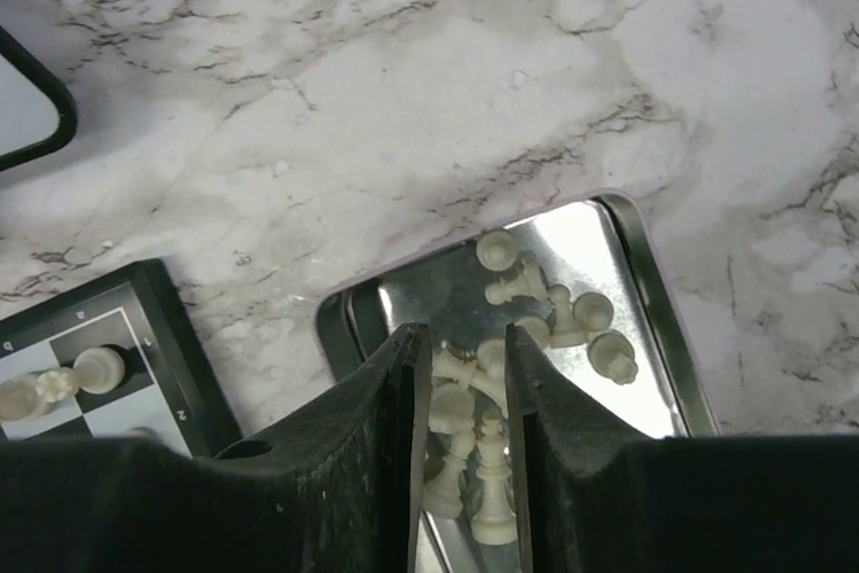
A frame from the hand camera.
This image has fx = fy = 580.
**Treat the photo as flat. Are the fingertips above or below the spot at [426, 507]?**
above

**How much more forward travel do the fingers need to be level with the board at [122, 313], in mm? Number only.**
48

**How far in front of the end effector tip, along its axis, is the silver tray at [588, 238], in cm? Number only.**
7.8

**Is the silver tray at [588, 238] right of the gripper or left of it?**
right

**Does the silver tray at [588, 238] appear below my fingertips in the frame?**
no

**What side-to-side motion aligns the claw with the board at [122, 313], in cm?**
13.6 left

